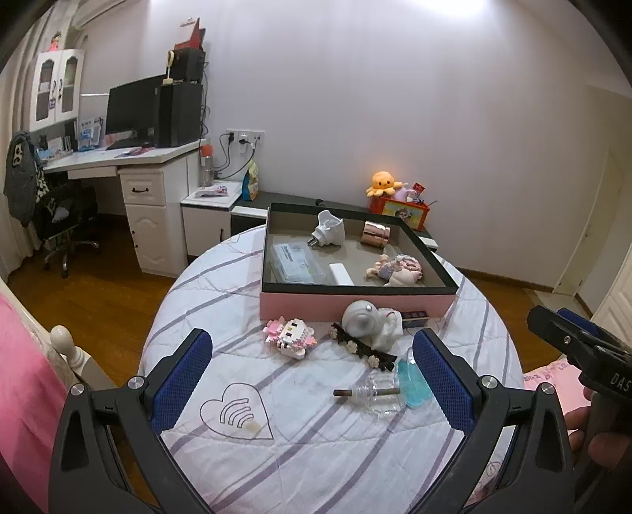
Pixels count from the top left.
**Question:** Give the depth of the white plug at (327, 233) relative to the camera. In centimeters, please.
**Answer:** 42.1

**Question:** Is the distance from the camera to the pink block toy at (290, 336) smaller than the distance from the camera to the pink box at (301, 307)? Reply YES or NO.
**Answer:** YES

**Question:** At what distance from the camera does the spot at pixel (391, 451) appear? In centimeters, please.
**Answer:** 16.5

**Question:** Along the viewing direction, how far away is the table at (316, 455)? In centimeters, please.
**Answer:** 15.9

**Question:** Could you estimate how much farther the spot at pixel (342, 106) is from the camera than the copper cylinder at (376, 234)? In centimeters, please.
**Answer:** 75.3

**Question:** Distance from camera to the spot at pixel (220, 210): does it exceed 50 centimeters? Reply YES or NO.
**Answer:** YES

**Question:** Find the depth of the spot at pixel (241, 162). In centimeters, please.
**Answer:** 138.3

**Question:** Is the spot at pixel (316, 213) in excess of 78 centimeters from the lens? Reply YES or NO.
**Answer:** NO

